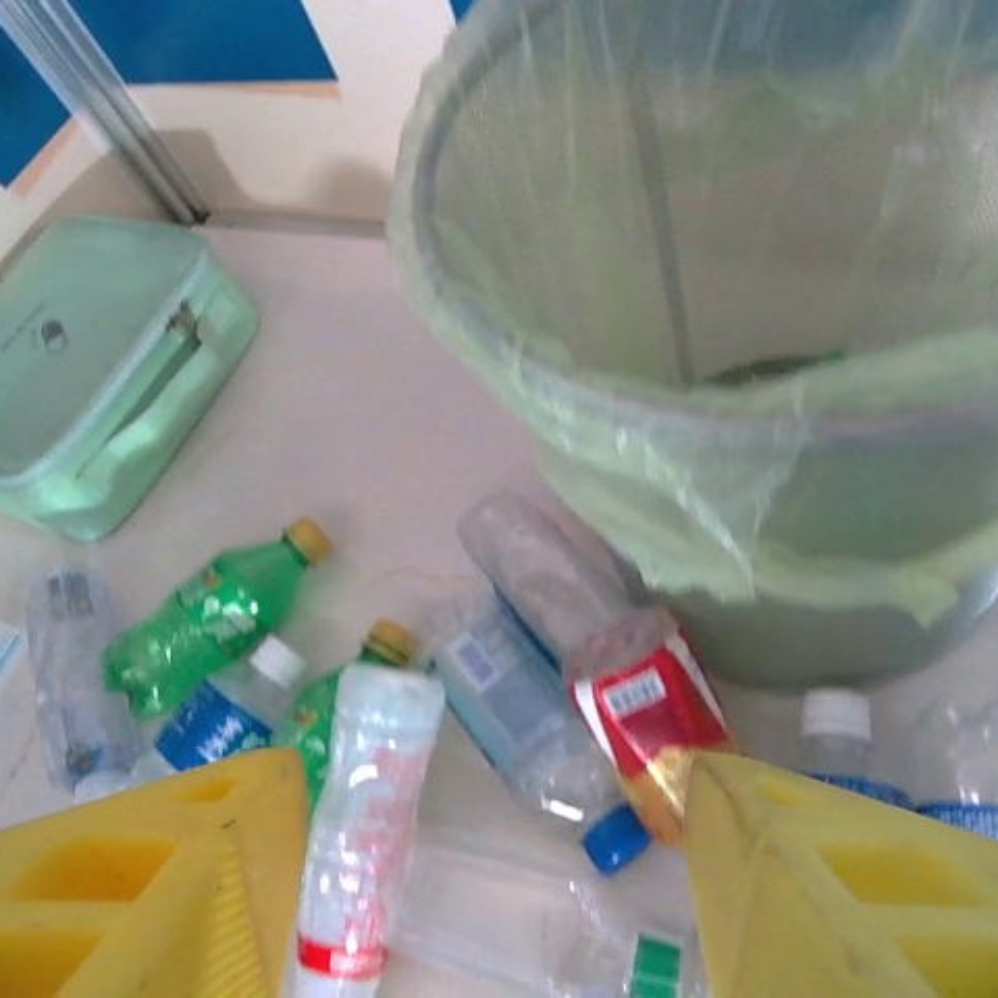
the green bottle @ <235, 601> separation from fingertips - 44 centimetres
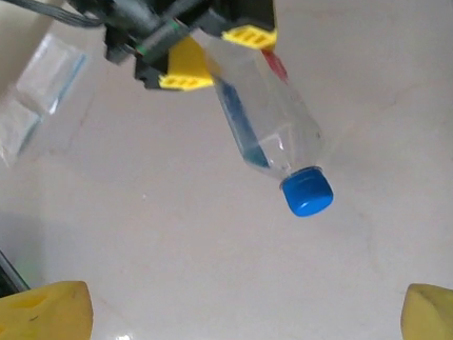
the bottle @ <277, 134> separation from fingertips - 20 centimetres
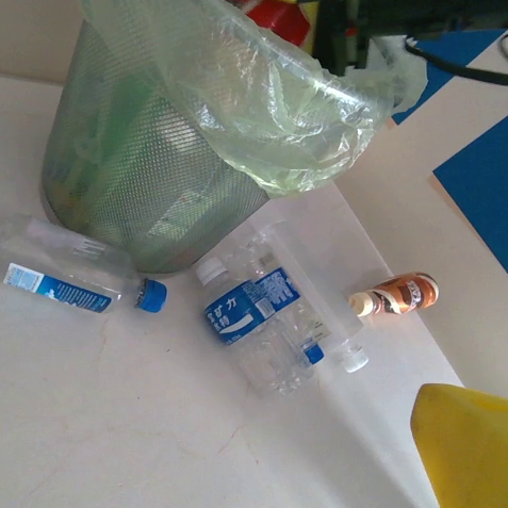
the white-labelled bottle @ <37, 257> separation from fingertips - 29 centimetres
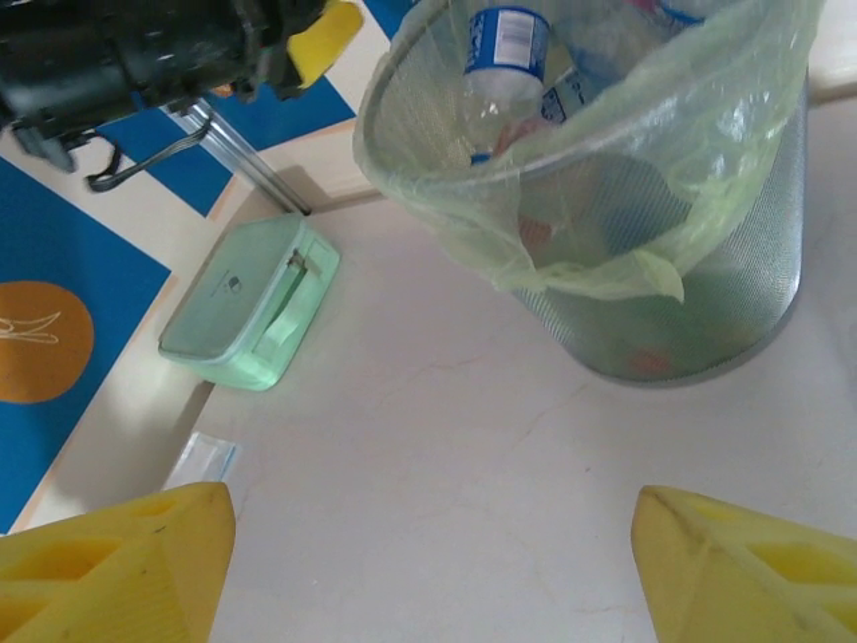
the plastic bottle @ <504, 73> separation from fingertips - 33 centimetres
